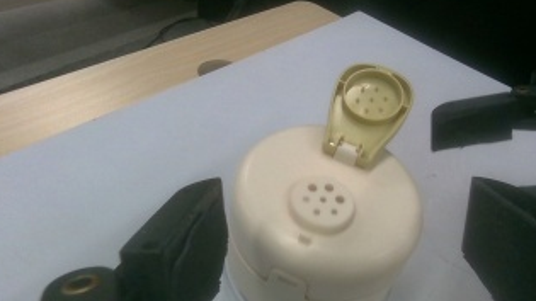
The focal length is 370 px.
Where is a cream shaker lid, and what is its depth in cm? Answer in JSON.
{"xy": [324, 221], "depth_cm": 12.8}
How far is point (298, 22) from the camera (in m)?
0.530
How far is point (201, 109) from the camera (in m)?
0.337
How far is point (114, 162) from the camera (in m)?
0.279
